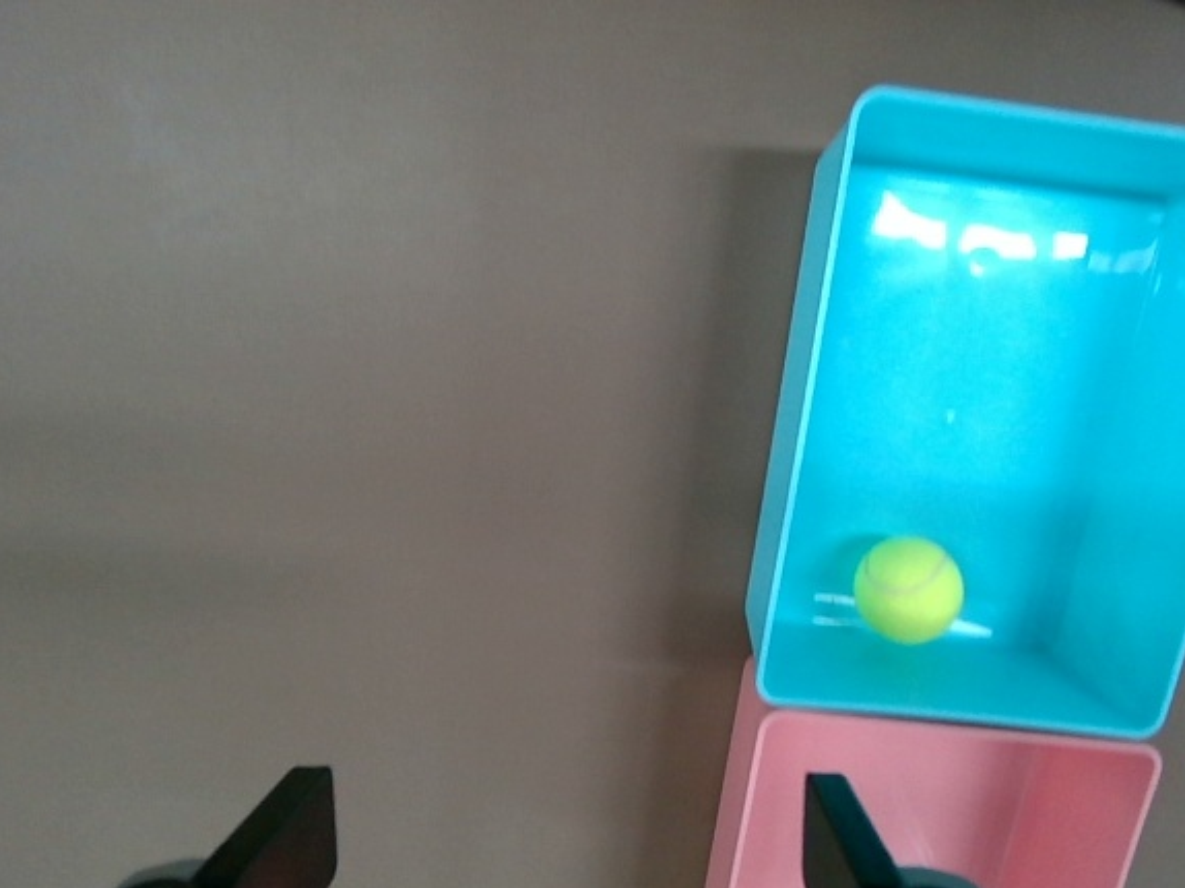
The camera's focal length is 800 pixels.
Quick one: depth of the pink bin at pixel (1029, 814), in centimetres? 56.7 centimetres
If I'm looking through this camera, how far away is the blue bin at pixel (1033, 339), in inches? 19.8 inches
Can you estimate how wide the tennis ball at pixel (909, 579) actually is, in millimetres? 63 millimetres
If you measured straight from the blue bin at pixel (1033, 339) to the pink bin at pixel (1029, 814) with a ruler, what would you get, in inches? 13.2 inches
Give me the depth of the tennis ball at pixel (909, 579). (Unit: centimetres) 48.0 centimetres
